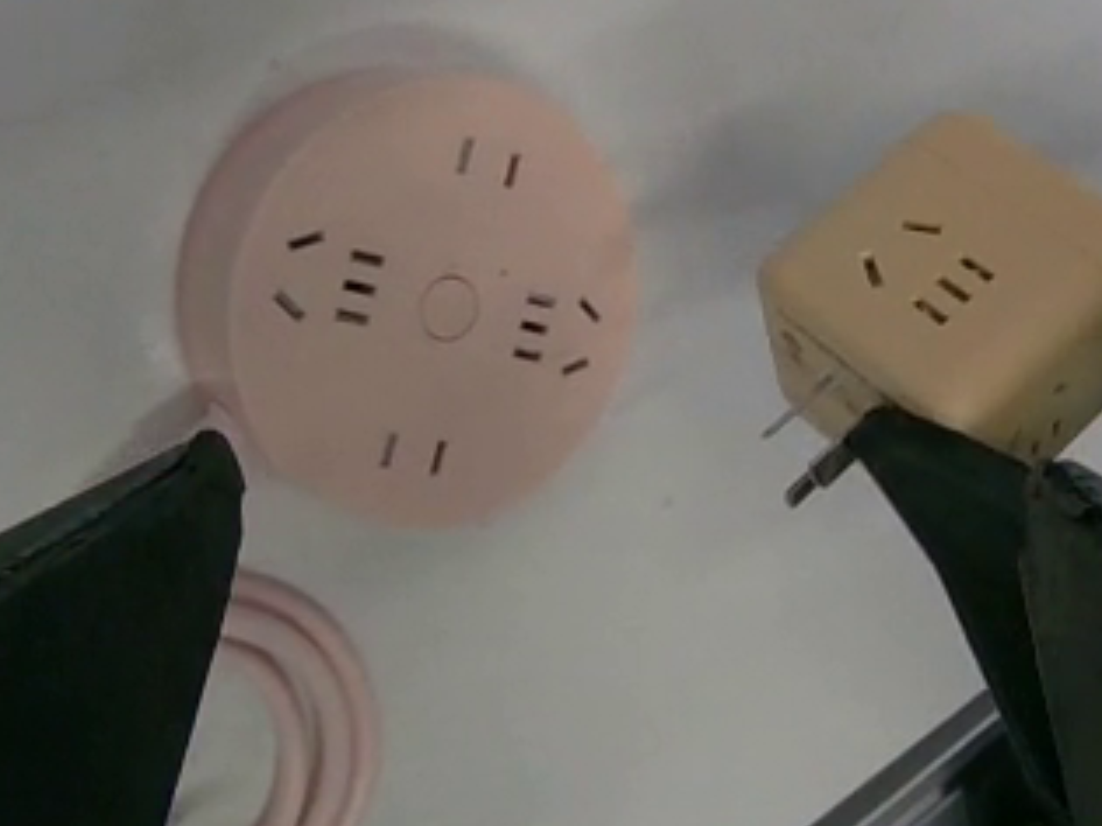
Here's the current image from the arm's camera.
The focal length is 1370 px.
Out of the tan cube adapter and the pink round socket, which is bigger in real life? Return JSON.
=> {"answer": "pink round socket"}
With the pink round socket as the reference, is the tan cube adapter to its left or right in the image? Return JSON.
=> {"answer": "right"}
